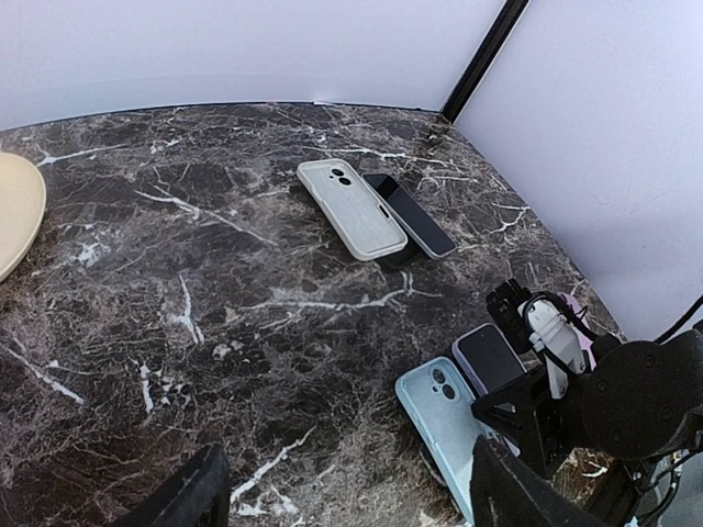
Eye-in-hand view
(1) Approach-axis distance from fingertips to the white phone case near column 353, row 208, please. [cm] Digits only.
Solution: 35.9
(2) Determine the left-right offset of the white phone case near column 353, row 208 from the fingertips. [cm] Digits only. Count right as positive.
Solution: +0.8
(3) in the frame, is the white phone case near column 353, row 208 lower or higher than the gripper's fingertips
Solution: higher
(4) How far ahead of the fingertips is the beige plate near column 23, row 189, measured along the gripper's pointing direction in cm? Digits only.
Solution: 23.0
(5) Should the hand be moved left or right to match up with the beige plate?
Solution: left
